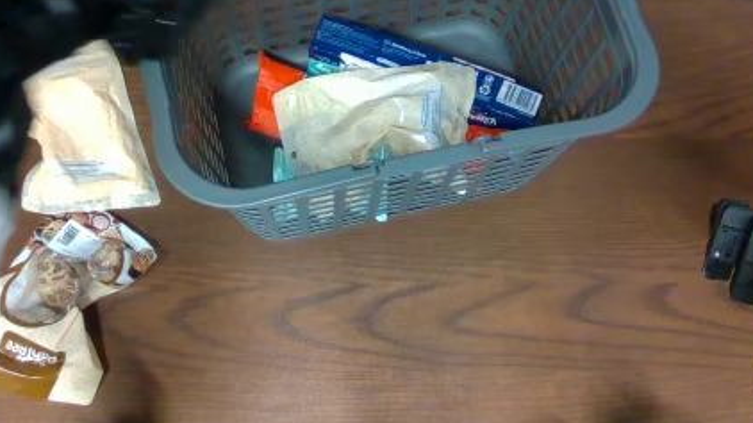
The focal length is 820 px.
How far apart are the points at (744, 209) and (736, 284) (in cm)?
5.6
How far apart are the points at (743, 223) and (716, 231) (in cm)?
1.9
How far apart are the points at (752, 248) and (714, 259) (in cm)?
3.7
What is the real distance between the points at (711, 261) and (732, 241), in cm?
2.5
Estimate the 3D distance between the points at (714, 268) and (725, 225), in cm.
4.0
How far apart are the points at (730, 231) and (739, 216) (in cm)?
1.3
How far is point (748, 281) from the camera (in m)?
0.604
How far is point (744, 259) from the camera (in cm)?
60.0
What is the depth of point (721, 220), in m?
0.617
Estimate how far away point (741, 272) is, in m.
0.604
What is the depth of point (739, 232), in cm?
61.5
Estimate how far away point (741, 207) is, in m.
0.608
